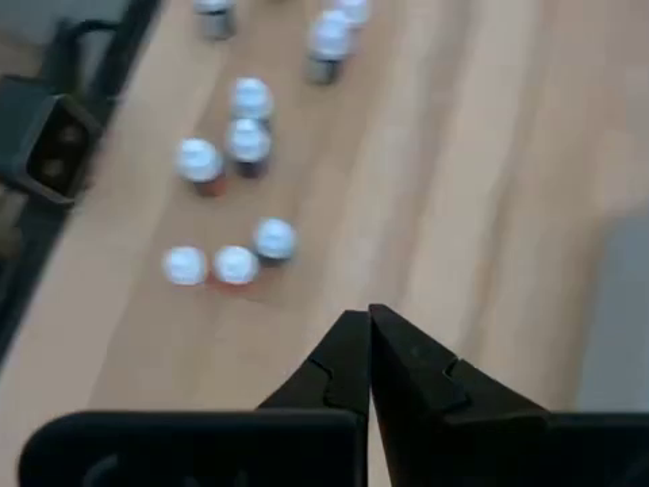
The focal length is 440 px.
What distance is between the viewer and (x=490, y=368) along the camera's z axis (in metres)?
0.239

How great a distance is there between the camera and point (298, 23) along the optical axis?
0.868 ft

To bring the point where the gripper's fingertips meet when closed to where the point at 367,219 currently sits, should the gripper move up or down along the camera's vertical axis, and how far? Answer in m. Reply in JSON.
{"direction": "up", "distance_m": 0.032}

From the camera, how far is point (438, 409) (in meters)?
0.060

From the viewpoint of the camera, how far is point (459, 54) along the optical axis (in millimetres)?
273

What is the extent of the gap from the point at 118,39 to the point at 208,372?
0.194 meters

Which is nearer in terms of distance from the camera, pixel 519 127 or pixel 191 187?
pixel 191 187

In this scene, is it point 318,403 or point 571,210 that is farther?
point 571,210

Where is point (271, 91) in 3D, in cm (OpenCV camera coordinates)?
(-3.1, -8.8, 25.5)

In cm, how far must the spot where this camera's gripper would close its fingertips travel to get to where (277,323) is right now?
12.9

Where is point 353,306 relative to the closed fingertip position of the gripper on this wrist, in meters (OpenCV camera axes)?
(0.005, 0.015, 0.128)

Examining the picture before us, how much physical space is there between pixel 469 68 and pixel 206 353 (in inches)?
8.96

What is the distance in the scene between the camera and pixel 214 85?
9.91 inches

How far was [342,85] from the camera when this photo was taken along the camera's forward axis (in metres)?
0.260

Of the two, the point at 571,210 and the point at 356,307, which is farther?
the point at 571,210

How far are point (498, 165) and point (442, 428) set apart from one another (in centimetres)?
23.3

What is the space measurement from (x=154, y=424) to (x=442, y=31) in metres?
0.293

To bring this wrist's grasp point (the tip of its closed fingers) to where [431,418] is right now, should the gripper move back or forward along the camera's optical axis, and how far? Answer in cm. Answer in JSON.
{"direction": "back", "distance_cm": 4.8}

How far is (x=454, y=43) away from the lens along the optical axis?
274mm

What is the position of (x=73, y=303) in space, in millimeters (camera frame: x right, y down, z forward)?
(-127, 31, 222)

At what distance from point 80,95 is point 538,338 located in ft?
0.944

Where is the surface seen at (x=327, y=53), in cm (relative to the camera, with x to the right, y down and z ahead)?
(0.2, -10.0, 23.3)

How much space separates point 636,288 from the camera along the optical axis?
0.215m

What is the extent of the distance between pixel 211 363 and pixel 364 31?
8.33 inches

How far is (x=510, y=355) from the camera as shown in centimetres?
24.1

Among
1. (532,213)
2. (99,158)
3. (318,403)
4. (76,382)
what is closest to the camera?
(318,403)

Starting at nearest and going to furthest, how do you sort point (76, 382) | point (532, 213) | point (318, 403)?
point (318, 403) → point (76, 382) → point (532, 213)
